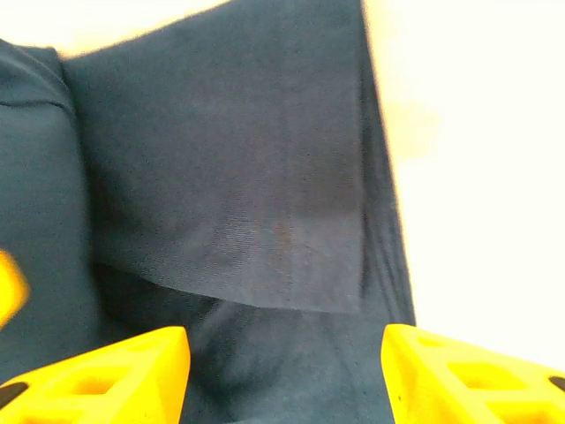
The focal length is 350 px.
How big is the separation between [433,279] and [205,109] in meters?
0.12

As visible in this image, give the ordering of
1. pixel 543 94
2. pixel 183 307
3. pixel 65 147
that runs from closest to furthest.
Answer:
1. pixel 543 94
2. pixel 65 147
3. pixel 183 307

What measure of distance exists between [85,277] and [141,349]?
8.5 cm

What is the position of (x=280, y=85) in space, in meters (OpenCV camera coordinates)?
(0.001, -0.051, 0.137)

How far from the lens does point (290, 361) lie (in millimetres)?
163

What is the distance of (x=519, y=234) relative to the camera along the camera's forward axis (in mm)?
122

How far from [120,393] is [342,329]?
0.355 feet

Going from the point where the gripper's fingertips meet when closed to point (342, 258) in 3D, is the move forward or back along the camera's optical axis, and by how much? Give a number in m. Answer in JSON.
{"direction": "forward", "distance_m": 0.051}

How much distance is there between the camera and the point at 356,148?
5.22 inches

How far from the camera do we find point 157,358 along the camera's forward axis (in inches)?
2.89

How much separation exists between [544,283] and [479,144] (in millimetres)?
55

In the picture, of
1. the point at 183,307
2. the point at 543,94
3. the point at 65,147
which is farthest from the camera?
the point at 183,307

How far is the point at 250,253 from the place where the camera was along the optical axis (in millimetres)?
156

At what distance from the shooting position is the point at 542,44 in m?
0.11

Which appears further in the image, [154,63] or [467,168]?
[154,63]

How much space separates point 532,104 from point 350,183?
6.4cm

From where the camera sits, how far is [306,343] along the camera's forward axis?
158 millimetres

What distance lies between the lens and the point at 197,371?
0.17 m

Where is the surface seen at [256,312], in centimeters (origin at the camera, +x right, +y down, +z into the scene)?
(-1.0, 4.6, 16.2)

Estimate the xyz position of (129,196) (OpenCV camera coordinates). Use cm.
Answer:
(-6.9, -0.8, 15.9)

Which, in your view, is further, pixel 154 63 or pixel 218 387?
pixel 218 387

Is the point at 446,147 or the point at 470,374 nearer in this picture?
the point at 470,374

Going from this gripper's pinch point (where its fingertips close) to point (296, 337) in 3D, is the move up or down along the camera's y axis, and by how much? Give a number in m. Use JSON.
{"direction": "down", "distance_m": 0.022}

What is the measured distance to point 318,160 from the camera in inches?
5.45

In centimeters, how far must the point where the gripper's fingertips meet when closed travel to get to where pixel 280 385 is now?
8.9

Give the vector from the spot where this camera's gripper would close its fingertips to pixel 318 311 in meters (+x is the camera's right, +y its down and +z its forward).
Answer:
(0.016, 0.008, 0.060)
